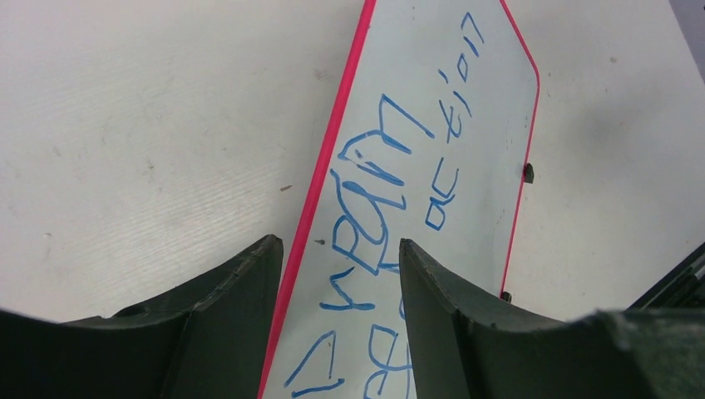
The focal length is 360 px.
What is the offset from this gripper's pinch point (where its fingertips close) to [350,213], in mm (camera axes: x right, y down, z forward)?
(5, -11, 65)

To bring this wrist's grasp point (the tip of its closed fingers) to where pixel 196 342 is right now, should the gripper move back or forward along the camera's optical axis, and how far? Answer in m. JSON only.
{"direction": "back", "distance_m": 0.078}

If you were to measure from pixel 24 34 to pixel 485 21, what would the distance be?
40.3cm

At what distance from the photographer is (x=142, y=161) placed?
326 mm

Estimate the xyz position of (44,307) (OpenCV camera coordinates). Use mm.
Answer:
(-252, 85, 293)

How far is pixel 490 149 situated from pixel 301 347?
0.264 meters

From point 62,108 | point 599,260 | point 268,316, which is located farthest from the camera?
point 599,260

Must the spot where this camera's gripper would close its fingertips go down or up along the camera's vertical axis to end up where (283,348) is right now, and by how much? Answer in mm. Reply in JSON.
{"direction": "down", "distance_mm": 59}

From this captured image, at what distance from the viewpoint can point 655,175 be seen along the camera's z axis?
0.538 metres

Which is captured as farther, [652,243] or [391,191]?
[652,243]

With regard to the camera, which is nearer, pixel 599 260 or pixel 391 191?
pixel 391 191

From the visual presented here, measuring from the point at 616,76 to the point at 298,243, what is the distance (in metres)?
0.587

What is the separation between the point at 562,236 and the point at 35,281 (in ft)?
1.861

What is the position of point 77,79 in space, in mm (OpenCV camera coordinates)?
(-243, -111, 316)

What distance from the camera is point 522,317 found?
0.234 ft

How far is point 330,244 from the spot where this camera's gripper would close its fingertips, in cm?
5.6

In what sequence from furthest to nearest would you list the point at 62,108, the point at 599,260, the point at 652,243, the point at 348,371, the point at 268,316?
the point at 652,243, the point at 599,260, the point at 62,108, the point at 348,371, the point at 268,316

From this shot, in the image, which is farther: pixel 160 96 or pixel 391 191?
pixel 160 96

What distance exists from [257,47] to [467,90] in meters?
0.216

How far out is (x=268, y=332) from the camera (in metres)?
0.130

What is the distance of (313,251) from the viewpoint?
0.643 ft

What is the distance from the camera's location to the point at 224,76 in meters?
0.356

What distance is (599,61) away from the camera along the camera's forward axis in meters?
0.525

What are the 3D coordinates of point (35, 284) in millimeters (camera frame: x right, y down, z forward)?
(-260, 66, 293)

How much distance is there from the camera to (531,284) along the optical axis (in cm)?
44.7

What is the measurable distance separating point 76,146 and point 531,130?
0.484m

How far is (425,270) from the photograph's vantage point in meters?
0.103
